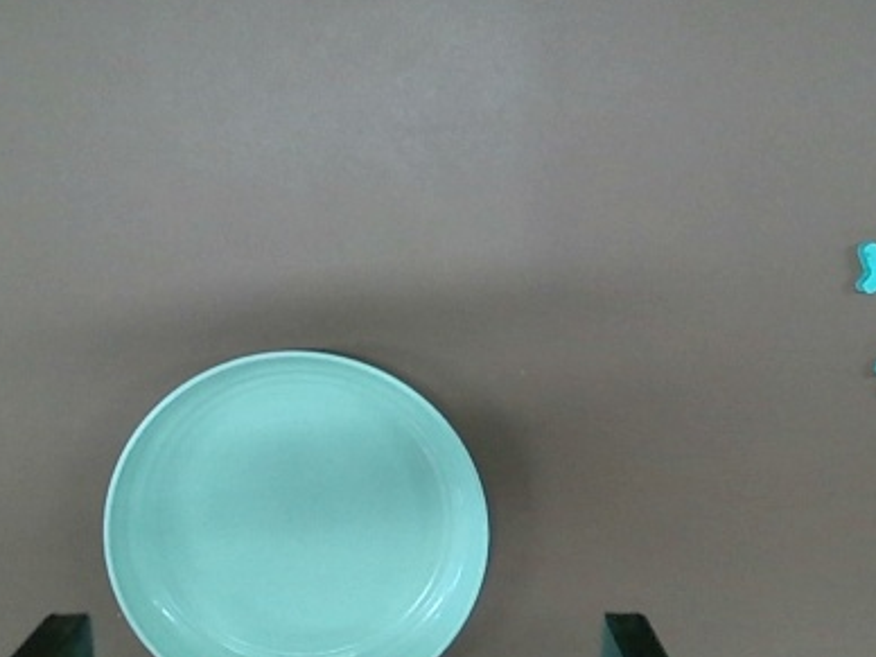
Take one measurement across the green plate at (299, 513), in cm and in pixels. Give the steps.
True size ≈ 19.8 cm
Opposite edges: (104, 533), (486, 533)
Apparent size = 486 - 104 = 382 px
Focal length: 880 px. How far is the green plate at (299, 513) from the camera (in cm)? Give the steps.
Distance = focal length * true size / apparent size = 880 * 19.8 / 382 = 45.6 cm
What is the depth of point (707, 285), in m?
0.466
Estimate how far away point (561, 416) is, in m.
0.474
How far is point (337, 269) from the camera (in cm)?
46.1
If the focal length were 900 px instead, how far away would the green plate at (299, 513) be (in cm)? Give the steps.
Distance = focal length * true size / apparent size = 900 * 19.8 / 382 = 46.6 cm
